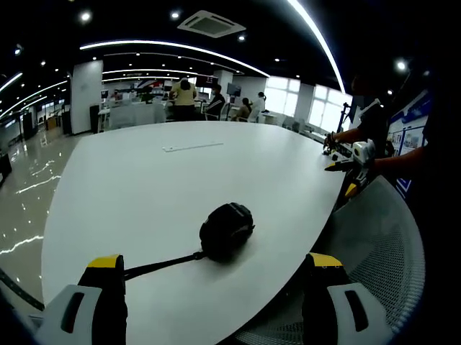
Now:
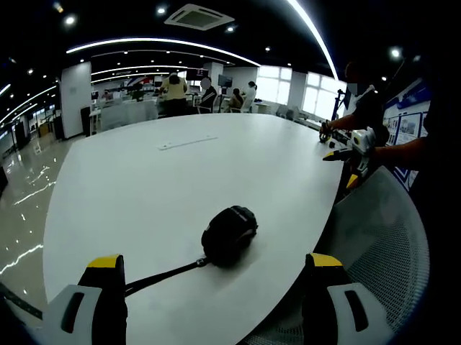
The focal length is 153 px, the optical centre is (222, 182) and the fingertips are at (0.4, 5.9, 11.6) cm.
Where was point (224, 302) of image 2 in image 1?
[218, 296]
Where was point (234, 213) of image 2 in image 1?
[231, 208]
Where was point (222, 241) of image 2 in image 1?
[219, 234]
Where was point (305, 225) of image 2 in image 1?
[302, 228]
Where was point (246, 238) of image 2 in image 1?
[243, 235]
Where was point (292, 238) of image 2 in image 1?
[290, 240]
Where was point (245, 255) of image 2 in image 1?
[242, 251]
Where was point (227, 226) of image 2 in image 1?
[225, 221]
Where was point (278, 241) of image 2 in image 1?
[276, 243]
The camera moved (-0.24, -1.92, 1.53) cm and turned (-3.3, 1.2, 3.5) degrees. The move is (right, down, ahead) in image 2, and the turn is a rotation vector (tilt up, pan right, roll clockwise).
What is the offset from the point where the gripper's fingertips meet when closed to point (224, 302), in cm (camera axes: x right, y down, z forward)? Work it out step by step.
Same point in image 1: (218, 296)
Lens distortion: too large to triangulate
Depth ≈ 16.7 cm
Right of the camera ≈ 0.3 cm
Down from the camera ≈ 17.2 cm
Offset = (right, down, depth) − fingertips = (0.3, 17.2, 16.7) − (0.4, 5.9, 11.6) = (-0.1, 11.3, 5.1) cm
Between the fingers? no
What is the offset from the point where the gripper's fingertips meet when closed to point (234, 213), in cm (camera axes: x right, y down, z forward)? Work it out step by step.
Same point in image 1: (231, 208)
Lens distortion: small
With the camera's turn undone = (231, 208) rotated by (3.3, -1.2, -3.5) degrees = (229, 198)
Shift in y = 198 − 213 = -15 px
Pixels from centre = 198 − 182 = 16 px
Depth = (focal length × move down − pixels from centre × move ahead) / shift = (153 × (-1.92) − 16 × 1.53) / (-15) = (-293.76 − 24.48) / (-15) = -318.24 / (-15) = 21.2 cm
Right of the camera = (x − centre x) × depth / focal length = (234 − 222) × 21.2 / 153 = 1.7 cm
Down from the camera = (y − centre y) × depth / focal length = (213 − 182) × 21.2 / 153 = 4.3 cm
Offset = (right, down, depth) − fingertips = (1.7, 4.3, 21.2) − (0.4, 5.9, 11.6) = (1.3, -1.6, 9.6) cm
Between the fingers? no
